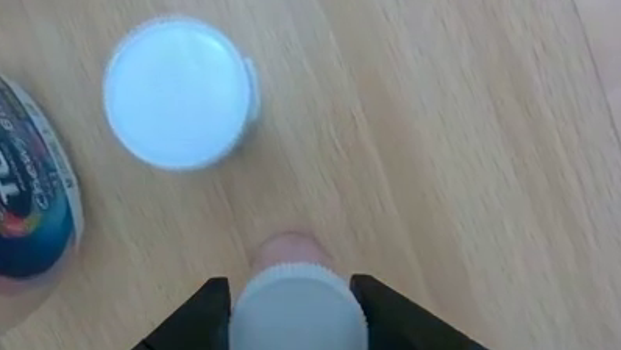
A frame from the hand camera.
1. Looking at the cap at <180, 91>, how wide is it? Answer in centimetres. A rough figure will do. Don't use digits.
three centimetres
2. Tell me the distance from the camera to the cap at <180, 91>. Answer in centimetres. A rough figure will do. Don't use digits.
nine centimetres
